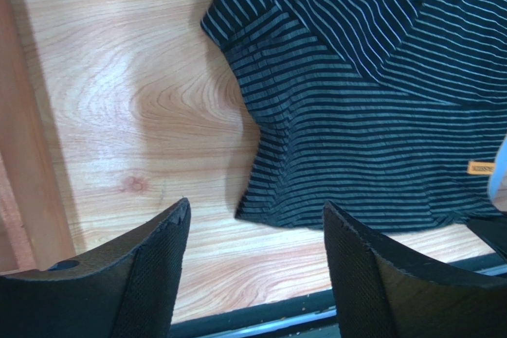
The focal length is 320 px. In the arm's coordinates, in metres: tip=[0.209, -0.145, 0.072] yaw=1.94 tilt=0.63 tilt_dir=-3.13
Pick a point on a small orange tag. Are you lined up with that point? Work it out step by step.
Small orange tag: pixel (479, 168)
Going straight down, the gripper lands at: (232, 168)
Error right in the picture ≈ 0.207 m
Error up in the picture ≈ -0.014 m
Picture right, in the arm's axes = (cos(yaw), sin(yaw)) = (cos(1.94), sin(1.94)) = (-0.361, 0.933)
Picture up, in the arm's axes = (-sin(yaw), cos(yaw)) = (-0.933, -0.361)
Move = error right × picture right + error up × picture up = 0.207 × (-0.361, 0.933) + (-0.014) × (-0.933, -0.361) = (-0.062, 0.198) m
New position = tip + move = (0.209, -0.145) + (-0.062, 0.198) = (0.147, 0.053) m
Length of the move = √((-0.062)² + 0.198²) = 0.207 m
Lined up (within 0.02 m)? 0.207 ≥ 0.02, so no
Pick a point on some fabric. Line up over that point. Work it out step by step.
Fabric: pixel (383, 73)
Going straight down, the gripper lands at: (232, 168)
Error right in the picture ≈ 0.105 m
Error up in the picture ≈ 0.061 m
Picture right, in the arm's axes = (cos(yaw), sin(yaw)) = (cos(1.94), sin(1.94)) = (-0.361, 0.933)
Picture up, in the arm's axes = (-sin(yaw), cos(yaw)) = (-0.933, -0.361)
Move = error right × picture right + error up × picture up = 0.105 × (-0.361, 0.933) + 0.061 × (-0.933, -0.361) = (-0.095, 0.076) m
New position = tip + move = (0.209, -0.145) + (-0.095, 0.076) = (0.114, -0.069) m
Length of the move = √((-0.095)² + 0.076²) = 0.122 m
Lined up already (within 0.02 m)? 0.122 ≥ 0.02, so no
